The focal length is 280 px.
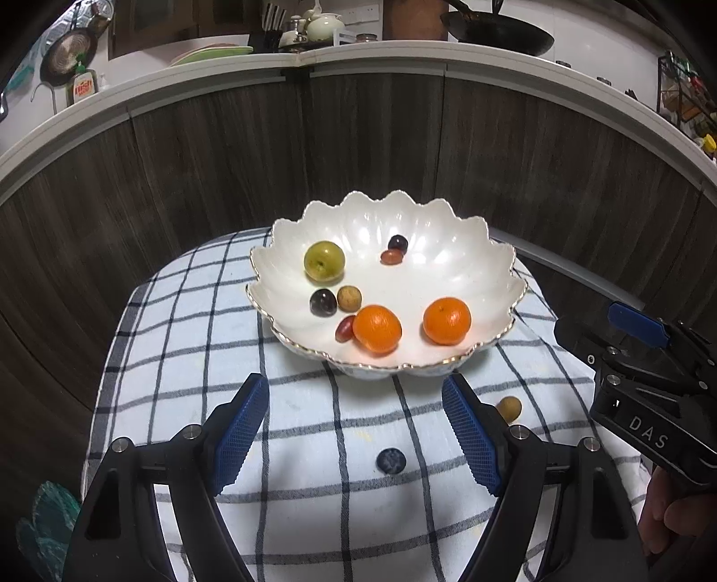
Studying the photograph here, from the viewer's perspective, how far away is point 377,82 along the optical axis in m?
0.450

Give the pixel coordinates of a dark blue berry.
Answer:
(390, 460)

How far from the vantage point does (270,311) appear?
0.235 m

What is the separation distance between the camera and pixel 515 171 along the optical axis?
0.424 meters

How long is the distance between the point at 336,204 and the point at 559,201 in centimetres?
57.5

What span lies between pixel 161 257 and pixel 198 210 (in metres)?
0.128

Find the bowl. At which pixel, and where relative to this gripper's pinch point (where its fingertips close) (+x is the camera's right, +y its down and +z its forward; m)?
(447, 251), offset (0.122, -0.104, 0.212)

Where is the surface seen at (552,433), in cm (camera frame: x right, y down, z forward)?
(17.9, 11.7, 18.1)

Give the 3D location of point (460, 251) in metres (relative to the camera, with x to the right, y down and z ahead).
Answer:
(0.136, -0.068, 0.331)

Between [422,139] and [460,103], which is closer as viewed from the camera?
[460,103]

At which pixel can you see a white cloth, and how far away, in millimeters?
(188, 357), 252 millimeters

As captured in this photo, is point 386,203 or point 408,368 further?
point 386,203

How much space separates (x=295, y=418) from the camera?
21.4 cm

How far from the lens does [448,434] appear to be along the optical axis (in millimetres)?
199

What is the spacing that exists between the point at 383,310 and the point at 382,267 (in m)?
0.123

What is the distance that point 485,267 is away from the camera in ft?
0.978

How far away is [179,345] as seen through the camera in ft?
0.863

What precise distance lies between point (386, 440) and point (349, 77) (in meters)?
0.683

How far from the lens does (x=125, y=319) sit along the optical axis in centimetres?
28.0

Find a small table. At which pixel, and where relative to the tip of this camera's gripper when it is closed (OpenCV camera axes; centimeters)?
(313,515), offset (-3.0, 11.8, 2.4)
